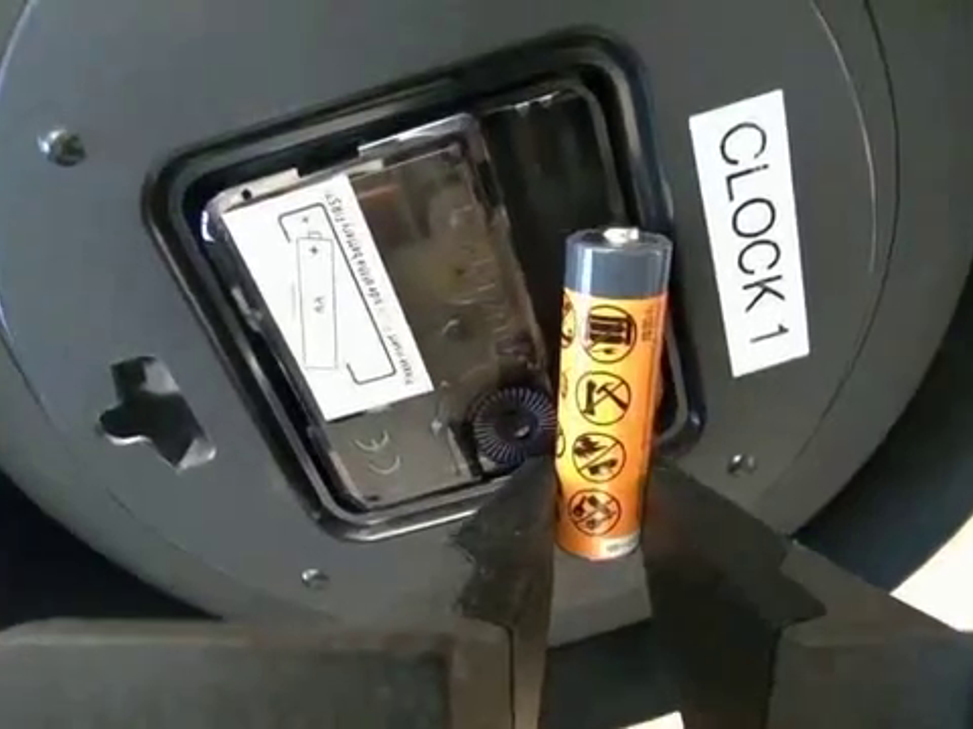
Query: How much up or down, in end-effector terms, separates the jaws' aim from the battery seen at <619, 256>?
(1) 0.041 metres down
(2) 0.041 metres up
Result: (2)
Query: what depth is the battery seen at <619, 256> at
(1) 0.078 metres
(2) 0.115 metres
(3) 0.053 metres
(4) 0.169 metres
Result: (1)
